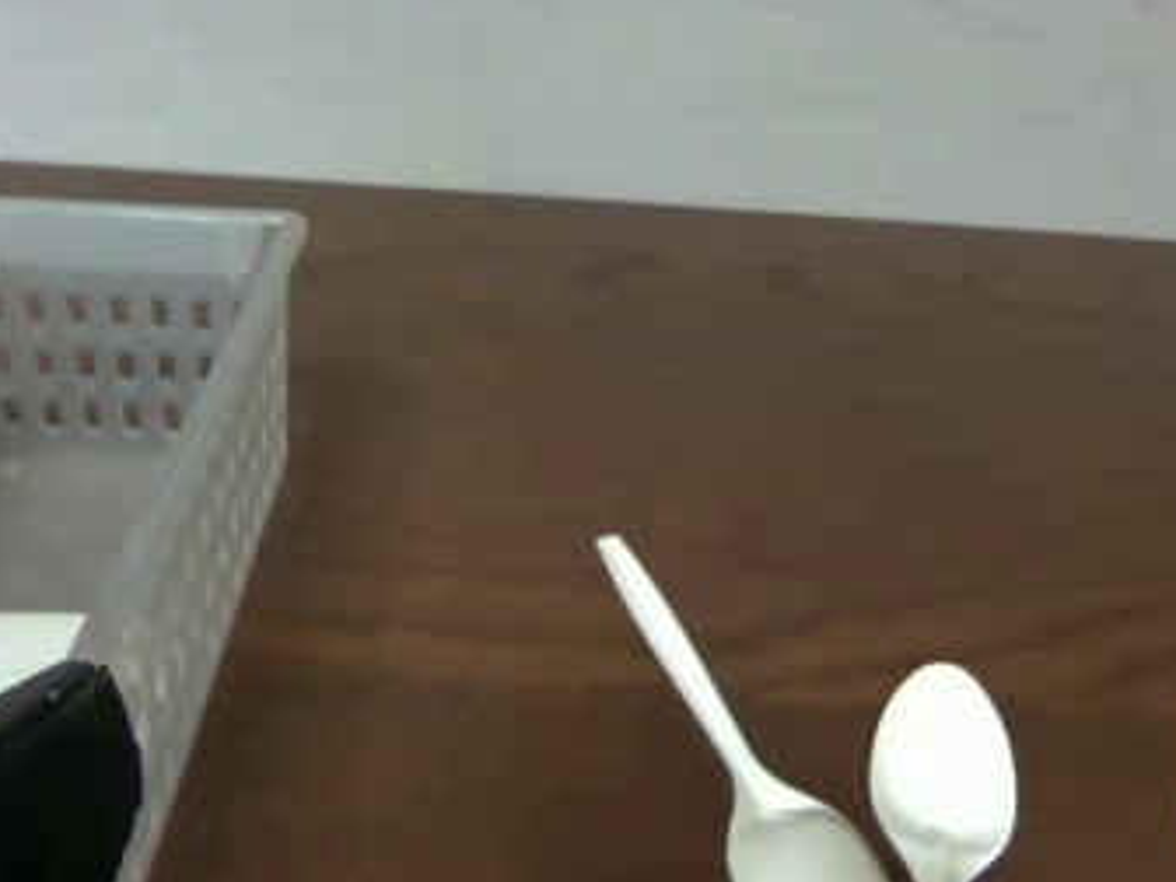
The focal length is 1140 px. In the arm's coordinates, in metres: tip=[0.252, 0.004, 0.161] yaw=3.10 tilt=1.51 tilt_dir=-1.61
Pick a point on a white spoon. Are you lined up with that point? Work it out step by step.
White spoon: pixel (946, 796)
Spot straight below the gripper: below the picture
Gap right in the picture ≈ 0.085 m
Gap up in the picture ≈ 0.133 m
Picture right, in the arm's axes = (cos(yaw), sin(yaw)) = (cos(3.10), sin(3.10)) = (-0.999, 0.042)
Picture up, in the arm's axes = (-sin(yaw), cos(yaw)) = (-0.042, -0.999)
Move = gap right × picture right + gap up × picture up = 0.085 × (-0.999, 0.042) + 0.133 × (-0.042, -0.999) = (-0.091, -0.129) m
Goal = tip + move = (0.252, 0.004) + (-0.091, -0.129) = (0.161, -0.125) m
Length of the move = √((-0.091)² + (-0.129)²) = 0.158 m
Lined up (within 0.02 m)? 0.158 ≥ 0.02, so no
